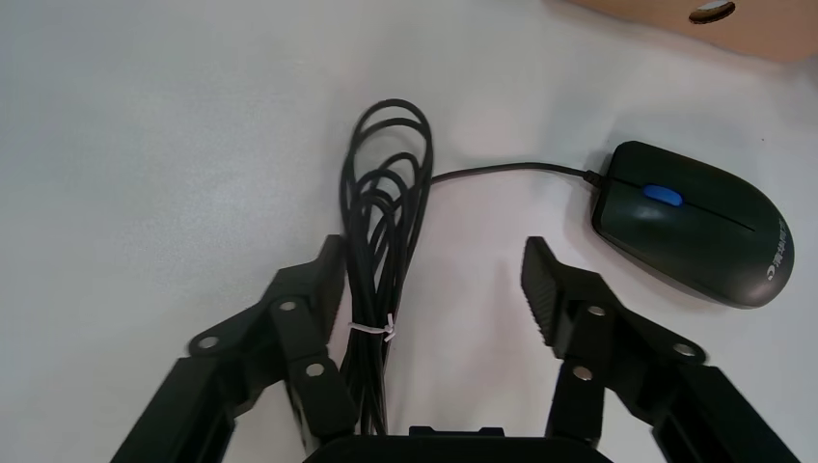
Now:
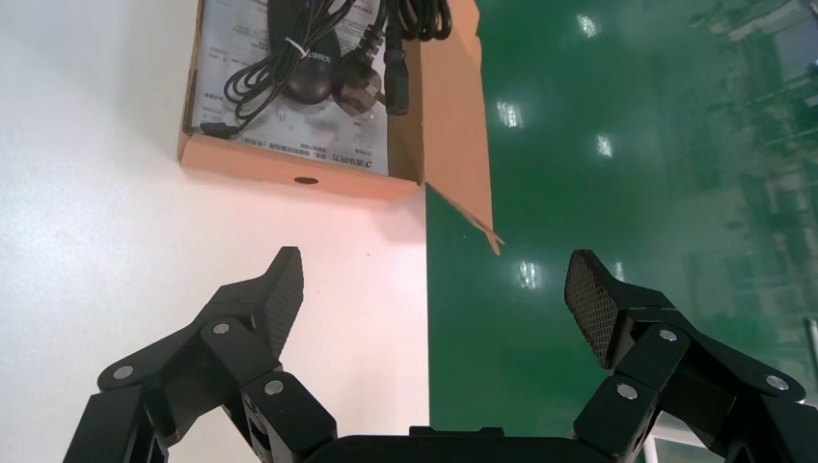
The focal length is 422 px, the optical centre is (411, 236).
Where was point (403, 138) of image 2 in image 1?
out of view
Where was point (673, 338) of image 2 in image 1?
on the gripper
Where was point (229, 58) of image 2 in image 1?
out of view
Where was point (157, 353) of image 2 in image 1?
on the gripper
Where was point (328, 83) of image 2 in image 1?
out of view
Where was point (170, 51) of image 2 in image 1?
out of view
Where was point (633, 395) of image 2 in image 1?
on the gripper
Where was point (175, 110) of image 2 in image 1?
out of view
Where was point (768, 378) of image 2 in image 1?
on the gripper
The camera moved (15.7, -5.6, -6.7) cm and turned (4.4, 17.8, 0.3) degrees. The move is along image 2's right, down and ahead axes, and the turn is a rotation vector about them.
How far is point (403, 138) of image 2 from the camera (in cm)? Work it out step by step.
In image 1: out of view, so can't triangulate
Depth by eye ~ 36.6 cm
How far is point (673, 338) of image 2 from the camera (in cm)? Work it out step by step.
In image 1: it moves with the camera, so can't triangulate
Depth by eye ~ 9.9 cm
